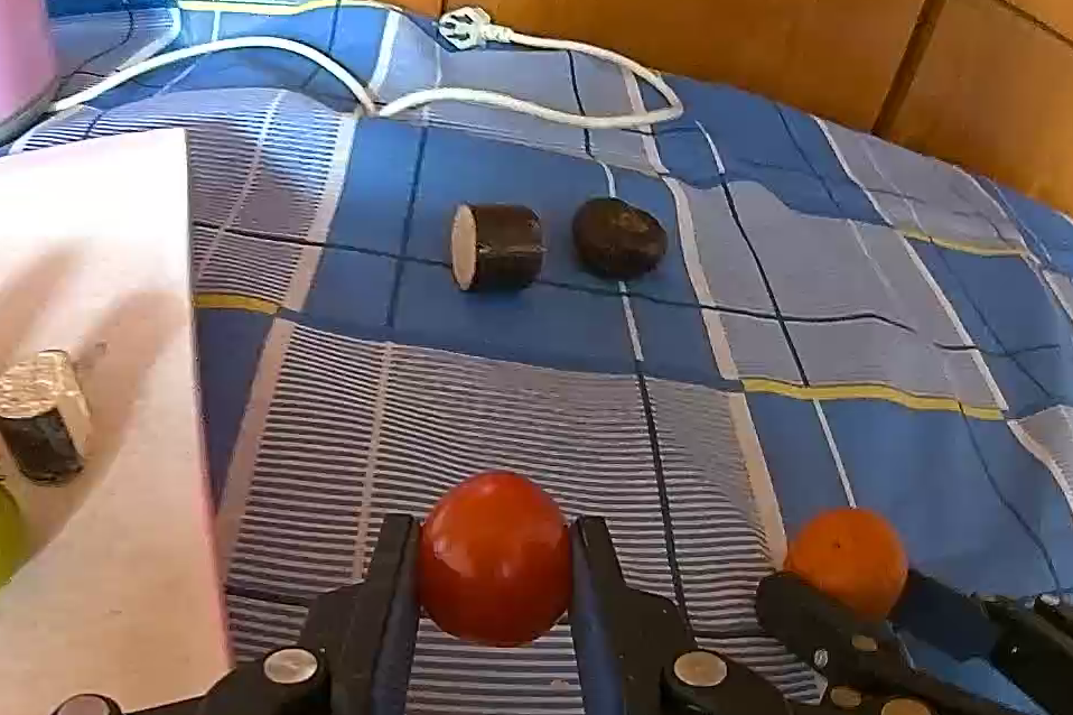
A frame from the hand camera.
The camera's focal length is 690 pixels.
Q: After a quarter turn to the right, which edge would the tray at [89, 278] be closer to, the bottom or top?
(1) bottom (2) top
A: 2
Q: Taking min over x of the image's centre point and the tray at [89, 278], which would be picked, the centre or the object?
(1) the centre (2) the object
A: 2
